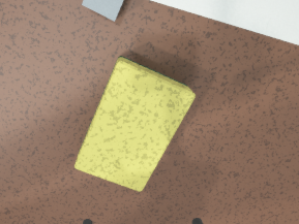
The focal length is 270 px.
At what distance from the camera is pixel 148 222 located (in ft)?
1.055

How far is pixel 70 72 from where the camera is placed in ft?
0.830

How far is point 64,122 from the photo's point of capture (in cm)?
26.8

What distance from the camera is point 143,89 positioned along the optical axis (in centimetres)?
23.3

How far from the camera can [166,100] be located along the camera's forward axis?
0.783 feet

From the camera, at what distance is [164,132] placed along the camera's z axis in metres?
0.249

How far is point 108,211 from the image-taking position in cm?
31.1

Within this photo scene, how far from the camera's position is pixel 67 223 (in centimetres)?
31.2

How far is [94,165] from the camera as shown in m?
0.253
